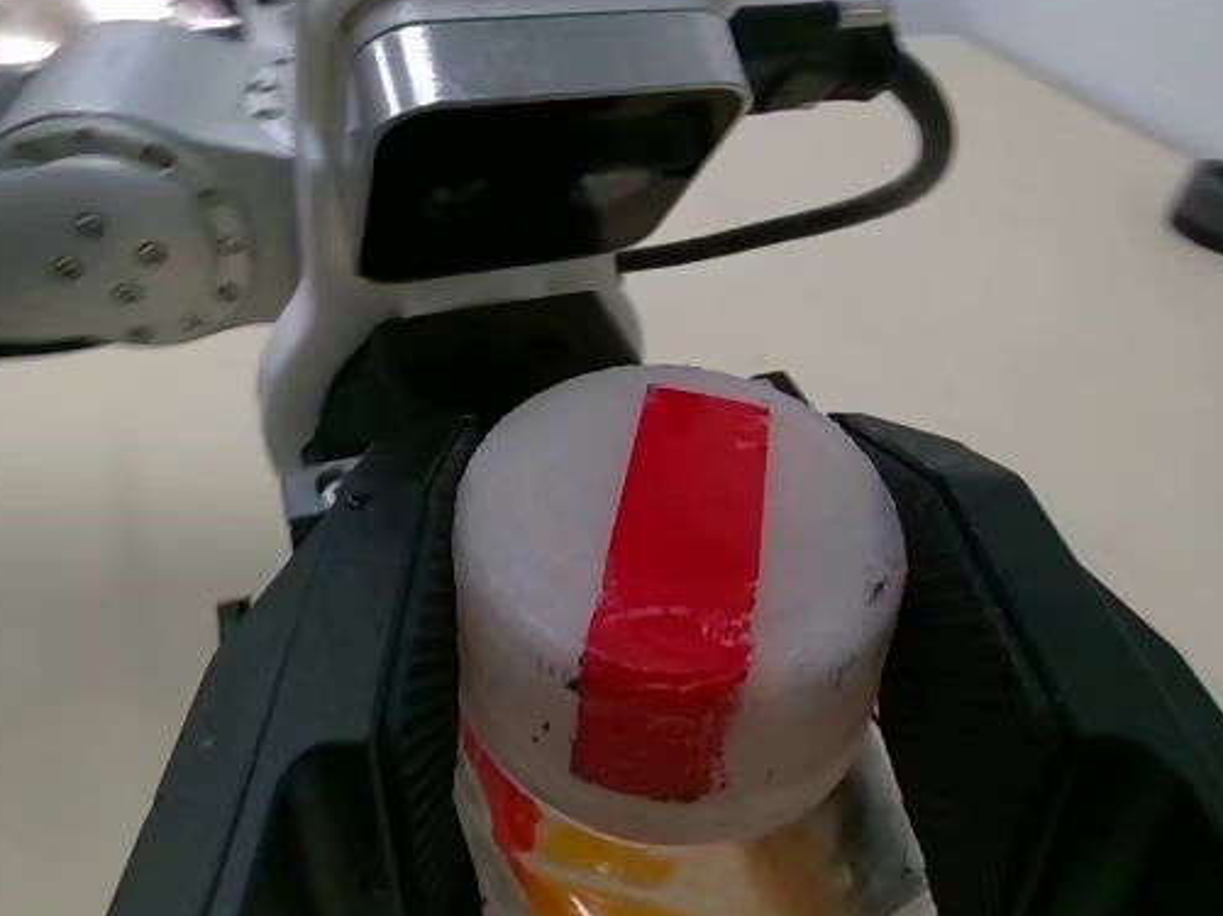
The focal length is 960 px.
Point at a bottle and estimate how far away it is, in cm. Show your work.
Position in the image: (679, 548)
Endpoints: (463, 656), (885, 651)
Size in the image = sqrt((885 - 463)**2 + (656 - 651)**2) = 422 px
Actual size ~ 3.4 cm
Distance = focal length * actual size / size in the image = 960 * 3.4 / 422 = 7.7 cm
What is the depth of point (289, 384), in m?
0.147
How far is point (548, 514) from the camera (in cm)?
7.9
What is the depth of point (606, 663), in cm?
6.9
